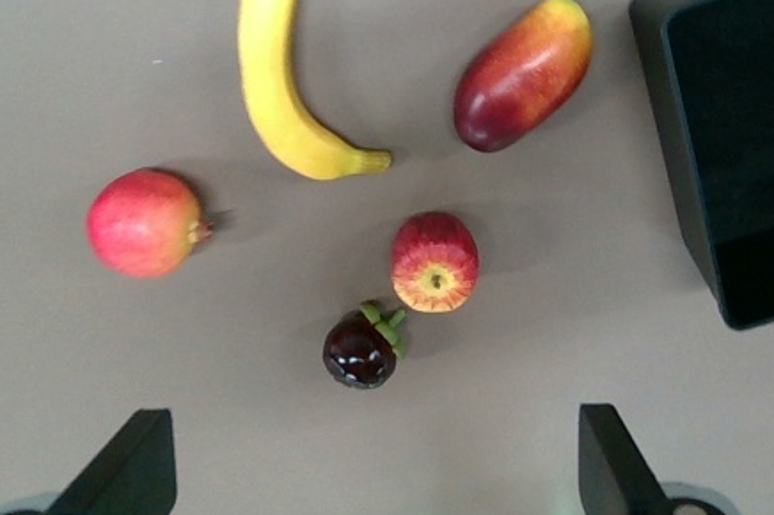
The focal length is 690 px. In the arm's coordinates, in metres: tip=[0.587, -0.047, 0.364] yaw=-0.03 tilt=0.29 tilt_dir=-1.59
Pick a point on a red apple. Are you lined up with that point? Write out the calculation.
Red apple: at (432, 251)
Spot straight below the gripper: (407, 60)
Offset right in the picture ≈ 0.016 m
Offset up in the picture ≈ -0.128 m
Picture right, in the arm's axes = (cos(yaw), sin(yaw)) = (cos(-0.03), sin(-0.03)) = (1.000, -0.030)
Picture up, in the arm's axes = (-sin(yaw), cos(yaw)) = (0.030, 1.000)
Move = offset right · picture right + offset up · picture up = 0.016 · (1.000, -0.030) + (-0.128) · (0.030, 1.000) = (0.012, -0.128) m
New position = tip + move = (0.587, -0.047) + (0.012, -0.128) = (0.599, -0.175) m
Length of the move = √(0.012² + (-0.128)²) = 0.129 m
Lined up (within 0.02 m)? 0.129 ≥ 0.02, so no
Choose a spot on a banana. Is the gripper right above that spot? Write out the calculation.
Banana: at (290, 132)
Spot straight below the gripper: (407, 60)
Offset right in the picture ≈ -0.084 m
Offset up in the picture ≈ -0.043 m
Picture right, in the arm's axes = (cos(yaw), sin(yaw)) = (cos(-0.03), sin(-0.03)) = (1.000, -0.030)
Picture up, in the arm's axes = (-sin(yaw), cos(yaw)) = (0.030, 1.000)
Move = offset right · picture right + offset up · picture up = -0.084 · (1.000, -0.030) + (-0.043) · (0.030, 1.000) = (-0.085, -0.040) m
New position = tip + move = (0.587, -0.047) + (-0.085, -0.040) = (0.502, -0.087) m
Length of the move = √((-0.085)² + (-0.040)²) = 0.094 m
Lined up (within 0.02 m)? 0.094 ≥ 0.02, so no
